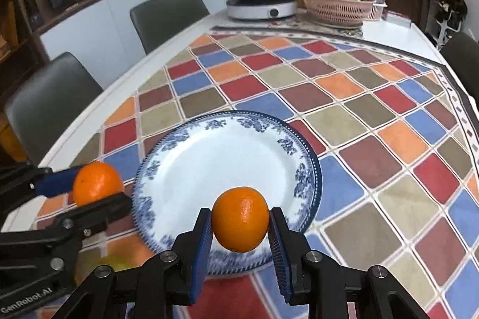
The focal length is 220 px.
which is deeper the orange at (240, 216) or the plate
The plate

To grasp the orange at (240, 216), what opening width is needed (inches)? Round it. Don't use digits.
One inch

